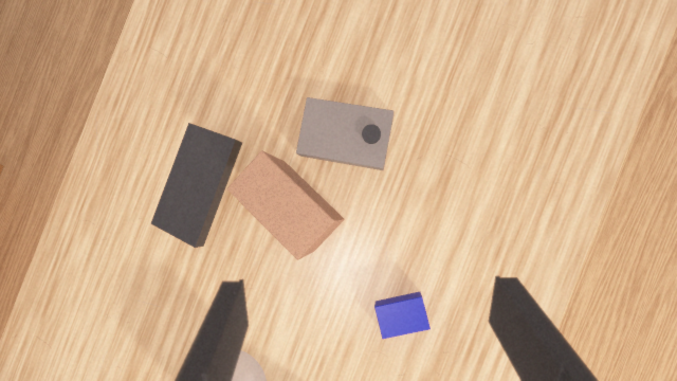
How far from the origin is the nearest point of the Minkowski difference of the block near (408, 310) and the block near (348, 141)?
about 5 inches
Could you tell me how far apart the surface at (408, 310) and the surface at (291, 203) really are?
about 6 inches
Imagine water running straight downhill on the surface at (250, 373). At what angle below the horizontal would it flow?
about 88 degrees
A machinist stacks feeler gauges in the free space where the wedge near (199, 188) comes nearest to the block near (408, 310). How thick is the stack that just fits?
about 7 inches
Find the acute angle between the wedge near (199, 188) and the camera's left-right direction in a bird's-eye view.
about 69 degrees
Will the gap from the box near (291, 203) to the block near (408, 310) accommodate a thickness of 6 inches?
no
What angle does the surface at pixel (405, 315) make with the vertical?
about 90 degrees
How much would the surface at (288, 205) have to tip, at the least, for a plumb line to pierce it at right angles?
about 0 degrees
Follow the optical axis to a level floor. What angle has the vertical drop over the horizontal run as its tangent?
about 82 degrees
